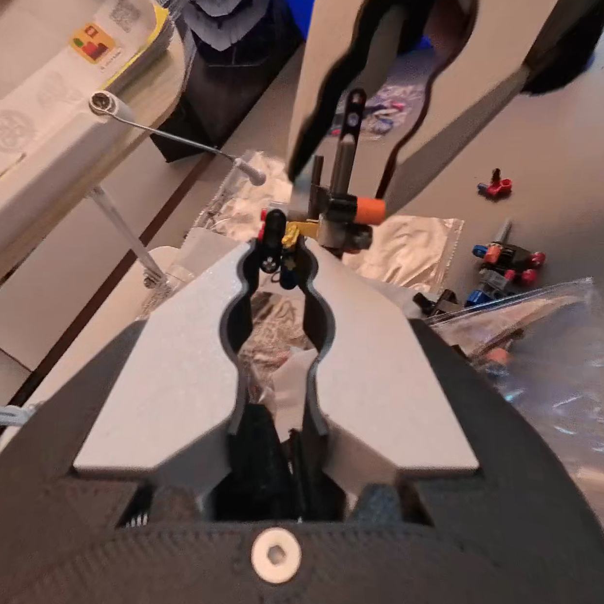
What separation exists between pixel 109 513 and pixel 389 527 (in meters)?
0.040

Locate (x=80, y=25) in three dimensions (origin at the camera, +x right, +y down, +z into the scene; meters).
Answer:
(-0.109, -0.136, 0.178)

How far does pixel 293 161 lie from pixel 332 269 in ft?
0.204

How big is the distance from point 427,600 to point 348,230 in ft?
0.355

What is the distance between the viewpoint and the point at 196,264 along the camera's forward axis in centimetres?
32.1

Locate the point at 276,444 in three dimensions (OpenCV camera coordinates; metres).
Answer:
(-0.015, 0.077, 0.219)

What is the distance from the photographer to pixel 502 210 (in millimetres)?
287

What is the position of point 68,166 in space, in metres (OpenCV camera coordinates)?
(-0.108, -0.063, 0.172)

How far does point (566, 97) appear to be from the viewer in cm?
32.2

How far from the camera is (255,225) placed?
0.344m

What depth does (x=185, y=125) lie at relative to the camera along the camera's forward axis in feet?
1.397

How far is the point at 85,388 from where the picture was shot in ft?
0.247

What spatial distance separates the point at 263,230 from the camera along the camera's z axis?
0.139 m

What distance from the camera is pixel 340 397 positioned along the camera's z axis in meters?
0.076

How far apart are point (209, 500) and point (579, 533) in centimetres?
18.4

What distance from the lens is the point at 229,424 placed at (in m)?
0.071

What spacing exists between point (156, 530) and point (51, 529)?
0.055ft
